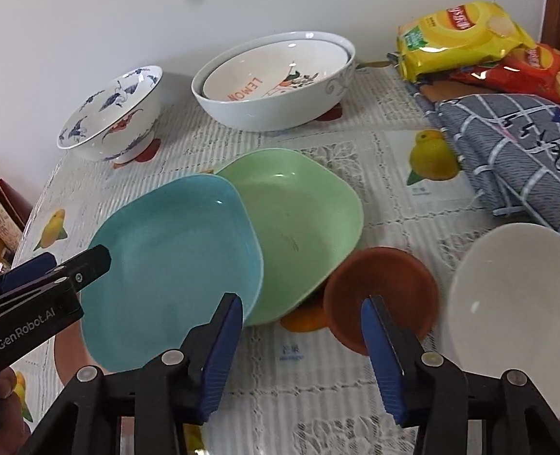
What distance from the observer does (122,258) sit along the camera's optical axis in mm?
225

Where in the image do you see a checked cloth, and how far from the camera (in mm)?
(546,157), 194 mm

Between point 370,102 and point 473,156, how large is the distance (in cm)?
15.8

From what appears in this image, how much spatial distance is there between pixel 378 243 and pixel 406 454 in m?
0.158

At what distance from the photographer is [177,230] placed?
23.1 centimetres

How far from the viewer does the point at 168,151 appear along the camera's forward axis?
14.21 inches

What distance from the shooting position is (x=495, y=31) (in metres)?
0.222

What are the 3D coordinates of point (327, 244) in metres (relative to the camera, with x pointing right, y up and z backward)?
(0.037, -0.013, -0.232)

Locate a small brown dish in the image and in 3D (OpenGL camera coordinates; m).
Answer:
[384,283], at (0.071, -0.038, -0.191)

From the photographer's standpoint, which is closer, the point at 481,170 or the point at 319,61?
the point at 481,170

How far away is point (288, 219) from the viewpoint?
0.835ft

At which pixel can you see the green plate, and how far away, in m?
(300,220), 0.252 m

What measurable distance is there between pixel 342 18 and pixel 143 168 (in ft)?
1.162

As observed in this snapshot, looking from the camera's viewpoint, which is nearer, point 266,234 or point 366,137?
point 266,234

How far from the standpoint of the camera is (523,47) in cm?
21.3

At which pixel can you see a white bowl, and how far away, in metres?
[527, 317], 0.157 metres

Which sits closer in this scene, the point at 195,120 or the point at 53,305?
the point at 53,305

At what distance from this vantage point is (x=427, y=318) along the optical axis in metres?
0.157

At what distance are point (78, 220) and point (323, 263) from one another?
1.061 feet

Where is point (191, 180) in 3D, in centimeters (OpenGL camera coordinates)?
(-7.0, 3.7, -22.5)

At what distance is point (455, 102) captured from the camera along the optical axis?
23.4cm
